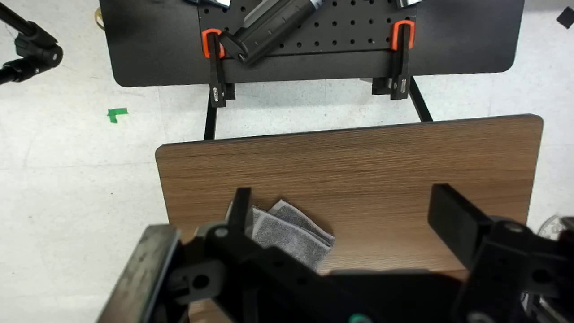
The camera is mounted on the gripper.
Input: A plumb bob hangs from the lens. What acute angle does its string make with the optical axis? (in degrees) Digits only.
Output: 18
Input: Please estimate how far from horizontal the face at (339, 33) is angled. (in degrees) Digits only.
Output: 0
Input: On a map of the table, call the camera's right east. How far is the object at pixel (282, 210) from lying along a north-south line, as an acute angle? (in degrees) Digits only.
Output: 60
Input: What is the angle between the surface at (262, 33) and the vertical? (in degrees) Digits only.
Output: 79
